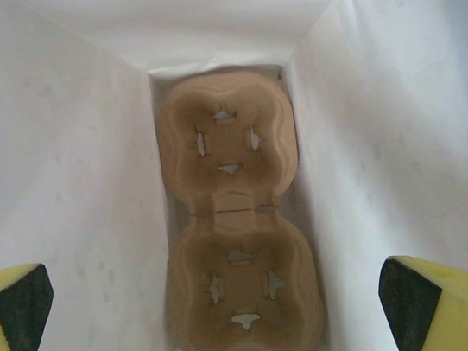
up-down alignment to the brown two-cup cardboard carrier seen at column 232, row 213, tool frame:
86 millimeters down.
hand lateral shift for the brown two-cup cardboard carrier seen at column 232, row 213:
17 millimeters right.
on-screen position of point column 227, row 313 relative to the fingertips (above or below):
Below.
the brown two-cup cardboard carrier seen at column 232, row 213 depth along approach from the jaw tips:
146 millimeters.
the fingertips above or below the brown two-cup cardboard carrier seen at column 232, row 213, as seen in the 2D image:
Below.
